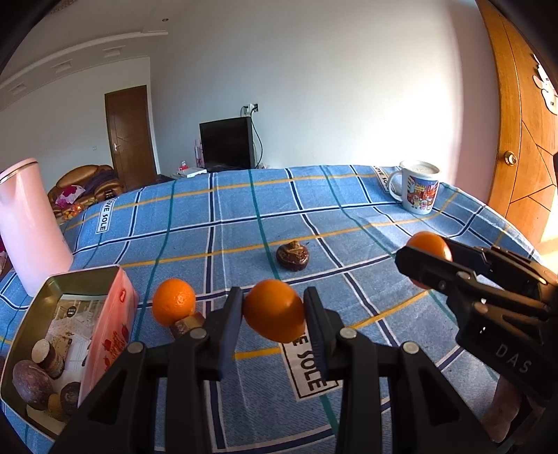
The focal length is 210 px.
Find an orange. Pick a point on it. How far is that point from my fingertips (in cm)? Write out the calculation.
Where the fingertips would meet: at (272, 294), depth ≈ 13.1 cm
Orange: at (273, 310), depth ≈ 10.8 cm
Forward = object depth - fingertip depth = 10.8 - 13.1 = -2.3 cm
Right of the fingertips ≈ 0.1 cm
Down from the fingertips ≈ 0.3 cm
Straight-line distance = √(forward² + right² + down²) = √((-2.3)² + 0.1² + 0.3²) = 2.3 cm
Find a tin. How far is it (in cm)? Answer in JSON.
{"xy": [114, 307], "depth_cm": 15.0}
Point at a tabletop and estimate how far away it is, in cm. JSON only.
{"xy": [348, 216], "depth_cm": 36.2}
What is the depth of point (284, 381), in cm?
13.5
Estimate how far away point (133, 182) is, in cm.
345.6
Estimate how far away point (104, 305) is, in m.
0.14
